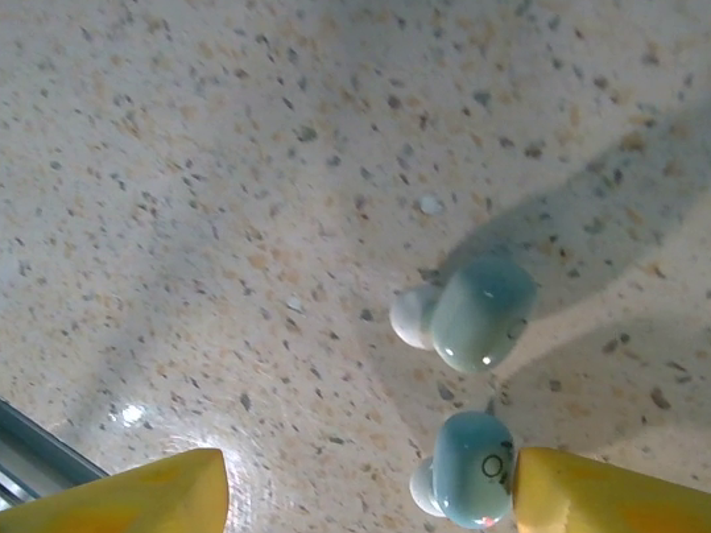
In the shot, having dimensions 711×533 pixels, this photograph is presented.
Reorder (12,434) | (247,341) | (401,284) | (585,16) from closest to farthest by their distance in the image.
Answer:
(585,16) < (401,284) < (247,341) < (12,434)

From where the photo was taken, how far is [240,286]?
12.8 centimetres

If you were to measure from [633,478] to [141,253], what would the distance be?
0.127 metres

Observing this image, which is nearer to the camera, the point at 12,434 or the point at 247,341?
the point at 247,341

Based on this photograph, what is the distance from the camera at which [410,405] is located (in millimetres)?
112

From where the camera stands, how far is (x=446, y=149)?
0.306 feet

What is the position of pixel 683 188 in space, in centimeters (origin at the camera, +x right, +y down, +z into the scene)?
(4.9, -1.2, 7.7)

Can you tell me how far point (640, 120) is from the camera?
7.7 cm

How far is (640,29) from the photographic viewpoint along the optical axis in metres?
0.075

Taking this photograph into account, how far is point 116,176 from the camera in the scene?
0.462 ft

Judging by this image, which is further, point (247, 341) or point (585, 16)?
point (247, 341)

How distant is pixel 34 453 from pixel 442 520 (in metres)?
0.193

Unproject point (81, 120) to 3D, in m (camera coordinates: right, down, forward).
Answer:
(-0.075, -0.040, 0.142)

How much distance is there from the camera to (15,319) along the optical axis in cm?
19.0

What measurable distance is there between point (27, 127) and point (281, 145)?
0.095m

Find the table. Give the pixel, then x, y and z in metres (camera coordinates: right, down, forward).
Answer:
(201, 160), at (-0.037, -0.025, 0.124)

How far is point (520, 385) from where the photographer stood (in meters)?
0.098

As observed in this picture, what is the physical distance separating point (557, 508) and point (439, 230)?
5.1 centimetres
